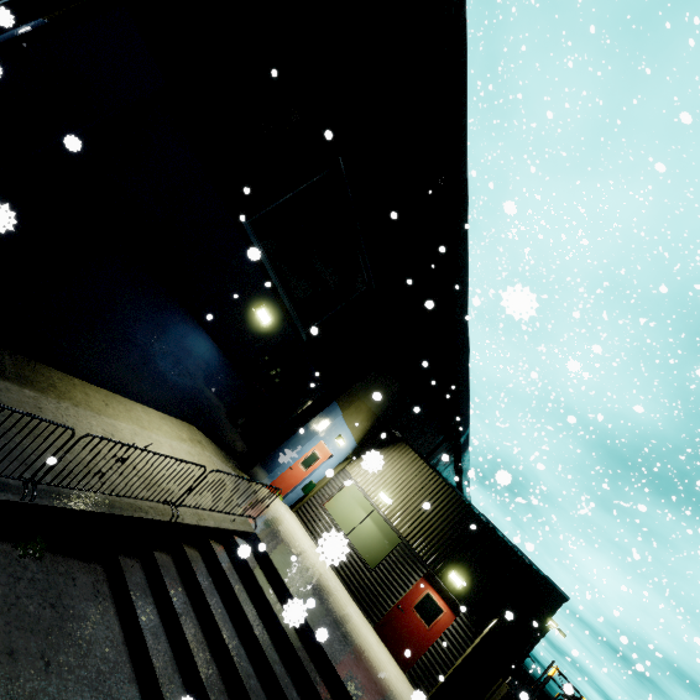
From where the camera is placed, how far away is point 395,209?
10652 mm

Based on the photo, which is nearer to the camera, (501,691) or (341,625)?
(341,625)

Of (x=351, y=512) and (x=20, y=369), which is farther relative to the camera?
(x=351, y=512)

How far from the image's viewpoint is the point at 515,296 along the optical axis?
1.85 metres

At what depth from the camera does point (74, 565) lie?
5.43 m

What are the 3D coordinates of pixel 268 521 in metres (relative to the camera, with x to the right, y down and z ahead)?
(-2.07, 4.45, 10.16)

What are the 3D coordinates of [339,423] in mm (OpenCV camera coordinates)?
(-351, 2674, 14125)

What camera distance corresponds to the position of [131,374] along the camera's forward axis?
8.54 metres

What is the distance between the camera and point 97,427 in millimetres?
7031

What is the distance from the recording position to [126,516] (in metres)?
5.78

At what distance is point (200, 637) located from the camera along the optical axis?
19.1 feet

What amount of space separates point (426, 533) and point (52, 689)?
37.8 ft

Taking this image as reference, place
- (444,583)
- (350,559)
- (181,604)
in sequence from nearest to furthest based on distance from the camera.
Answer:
(181,604)
(444,583)
(350,559)

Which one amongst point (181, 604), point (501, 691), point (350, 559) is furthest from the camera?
point (501, 691)

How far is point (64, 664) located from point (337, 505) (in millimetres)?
11415

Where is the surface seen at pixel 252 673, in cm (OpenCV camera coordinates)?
(-144, 485, 583)

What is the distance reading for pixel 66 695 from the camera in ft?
13.1

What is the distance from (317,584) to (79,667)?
20.9ft

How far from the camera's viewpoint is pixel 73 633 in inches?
182

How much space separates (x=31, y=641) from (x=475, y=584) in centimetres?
1182

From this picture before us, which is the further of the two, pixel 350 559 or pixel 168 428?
pixel 350 559

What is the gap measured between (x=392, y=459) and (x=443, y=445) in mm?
7017

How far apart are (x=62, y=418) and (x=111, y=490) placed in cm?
180
